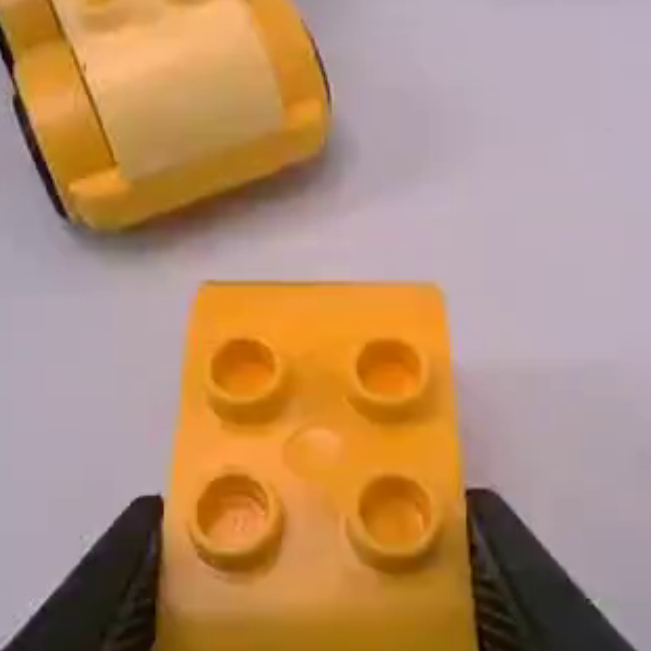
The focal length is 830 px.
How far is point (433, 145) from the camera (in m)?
0.181
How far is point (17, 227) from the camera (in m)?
0.176
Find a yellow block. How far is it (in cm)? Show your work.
Pixel: (311, 597)
Endpoints: (166, 508), (463, 508)
Size in pixels = 463 − 166 = 297 px
True size ≈ 3.1 cm
Depth = focal length × true size / size in pixels = 830 × 3.1 / 297 = 8.7 cm
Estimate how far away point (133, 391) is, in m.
0.146
